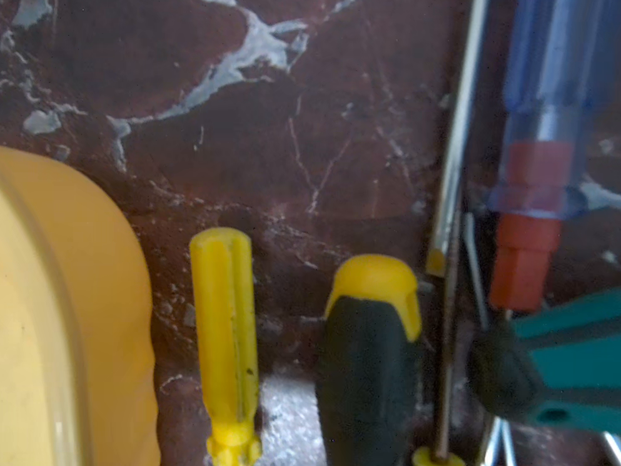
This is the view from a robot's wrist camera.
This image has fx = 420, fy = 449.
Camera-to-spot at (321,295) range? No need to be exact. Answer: About 5 inches.
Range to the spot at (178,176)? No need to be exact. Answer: About 5 inches.
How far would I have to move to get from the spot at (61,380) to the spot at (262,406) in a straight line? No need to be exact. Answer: The distance is about 3 inches.
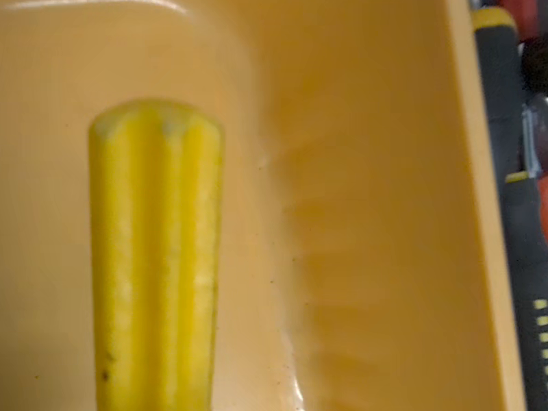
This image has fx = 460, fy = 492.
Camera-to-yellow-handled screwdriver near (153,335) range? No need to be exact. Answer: About 2 inches.
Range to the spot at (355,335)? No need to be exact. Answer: About 6 inches.
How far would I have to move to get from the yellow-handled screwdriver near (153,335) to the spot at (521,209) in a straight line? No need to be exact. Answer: The distance is about 7 inches.
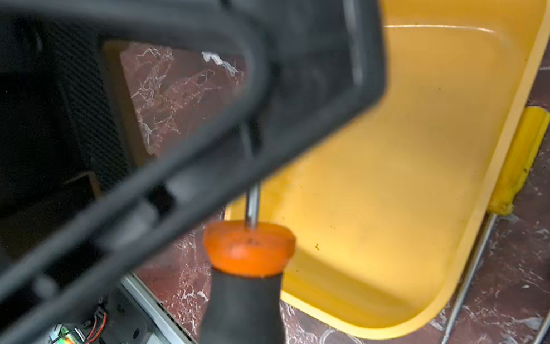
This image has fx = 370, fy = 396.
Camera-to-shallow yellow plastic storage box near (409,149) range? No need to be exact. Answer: About 12 inches.
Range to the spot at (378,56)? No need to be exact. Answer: About 2 inches.
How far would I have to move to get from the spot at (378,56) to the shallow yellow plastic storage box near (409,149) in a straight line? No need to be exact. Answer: The distance is about 11 inches.
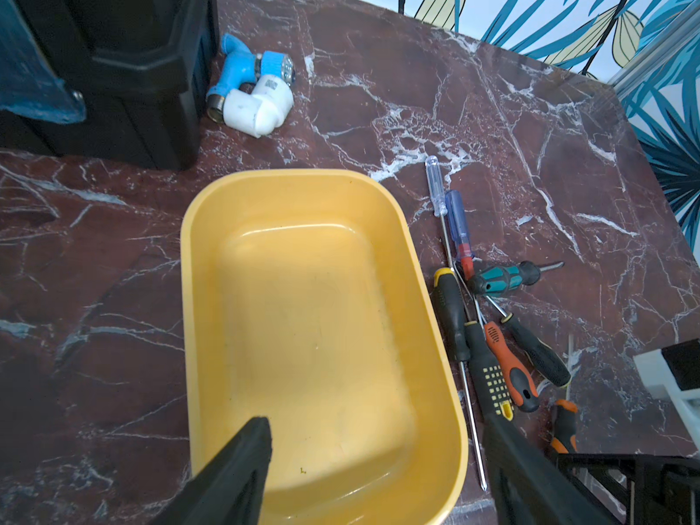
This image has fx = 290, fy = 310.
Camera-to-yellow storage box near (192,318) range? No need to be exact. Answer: About 7 inches.
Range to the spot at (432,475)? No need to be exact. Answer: About 8 inches.
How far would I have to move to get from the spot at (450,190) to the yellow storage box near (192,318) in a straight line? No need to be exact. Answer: The distance is about 12 inches.
